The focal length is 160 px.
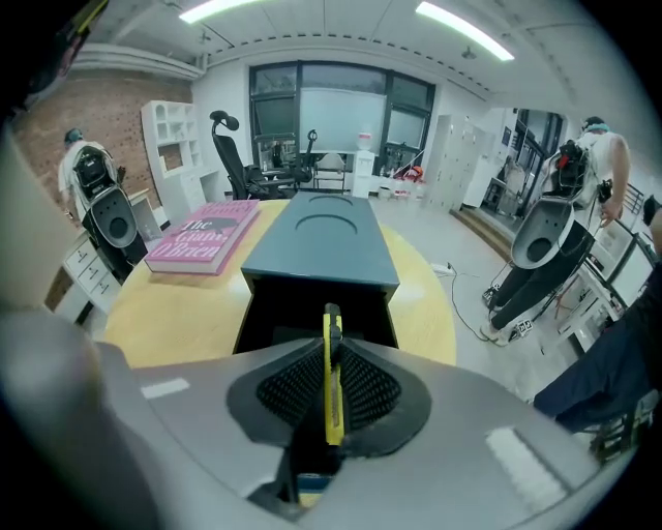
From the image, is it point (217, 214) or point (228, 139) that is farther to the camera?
point (228, 139)

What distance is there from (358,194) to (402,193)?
86.5cm

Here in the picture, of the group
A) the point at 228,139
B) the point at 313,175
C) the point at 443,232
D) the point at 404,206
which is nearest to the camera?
the point at 228,139

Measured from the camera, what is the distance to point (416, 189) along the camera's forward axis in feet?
8.18

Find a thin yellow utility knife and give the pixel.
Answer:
[331,378]

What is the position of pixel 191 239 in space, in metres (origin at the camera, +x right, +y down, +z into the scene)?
(-0.249, -0.040, 0.217)

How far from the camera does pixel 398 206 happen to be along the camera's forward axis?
2.57 meters

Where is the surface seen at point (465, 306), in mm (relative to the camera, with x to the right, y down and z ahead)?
(1092, 369, 1034)

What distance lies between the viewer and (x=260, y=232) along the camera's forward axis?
297 millimetres

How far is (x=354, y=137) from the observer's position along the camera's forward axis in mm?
2484

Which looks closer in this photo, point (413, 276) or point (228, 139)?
point (413, 276)

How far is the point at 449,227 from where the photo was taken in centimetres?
214.5

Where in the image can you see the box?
(326, 239)

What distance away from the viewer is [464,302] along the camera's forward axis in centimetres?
106.5

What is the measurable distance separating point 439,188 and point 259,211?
3.21 m

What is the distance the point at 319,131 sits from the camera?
2.40 meters

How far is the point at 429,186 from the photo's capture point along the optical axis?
2.49 metres

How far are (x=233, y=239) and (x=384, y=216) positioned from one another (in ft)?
7.22

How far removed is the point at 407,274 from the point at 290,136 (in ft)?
10.96
